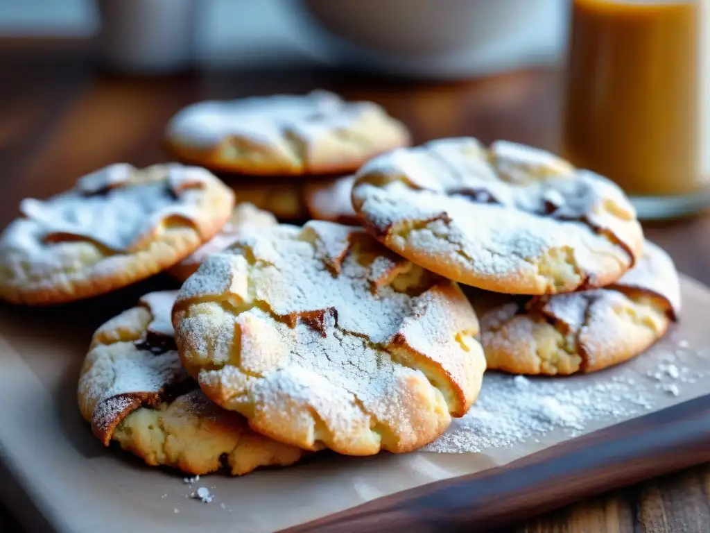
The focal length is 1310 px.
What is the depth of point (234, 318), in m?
0.324
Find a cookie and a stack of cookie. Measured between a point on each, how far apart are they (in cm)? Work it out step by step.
Cookie: at (330, 341), depth ≈ 32.2 cm
Stack of cookie: at (284, 148), depth ≈ 42.0 cm
Difference in the image plane ≈ 5.9 cm
Depth difference = 42.0 - 32.2 = 9.8 cm
Straight-line distance = sqrt(difference in the image plane^2 + depth difference^2) = sqrt(5.9^2 + 9.8^2) = 11.4 cm
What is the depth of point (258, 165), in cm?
41.6
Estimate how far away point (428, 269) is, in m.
0.335
